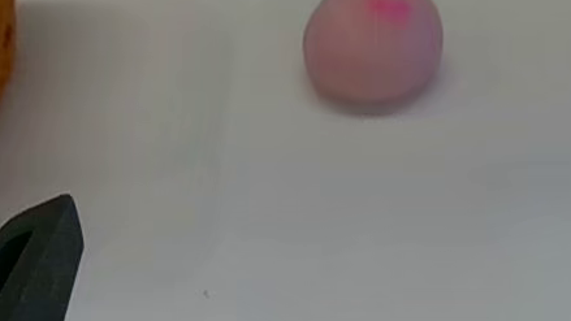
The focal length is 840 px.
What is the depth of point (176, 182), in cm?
35.3
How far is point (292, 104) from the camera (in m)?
0.385
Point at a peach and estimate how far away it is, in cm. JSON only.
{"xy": [375, 53], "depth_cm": 35.7}
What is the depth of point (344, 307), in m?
0.312
